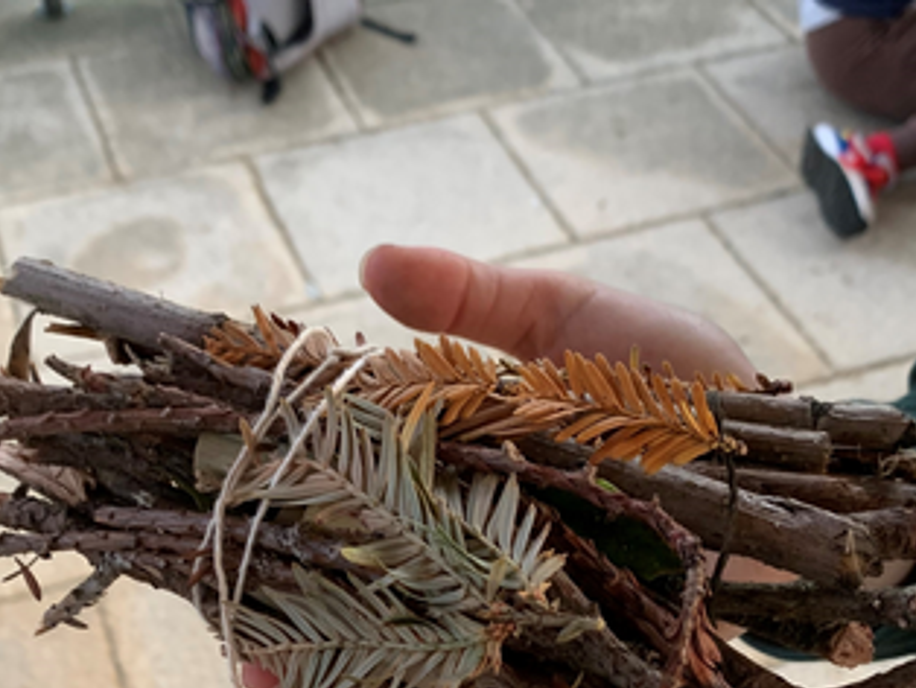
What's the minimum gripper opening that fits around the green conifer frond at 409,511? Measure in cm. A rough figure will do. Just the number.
4
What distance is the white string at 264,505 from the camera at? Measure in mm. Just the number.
361
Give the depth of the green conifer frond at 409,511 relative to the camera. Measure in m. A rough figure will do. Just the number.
0.36
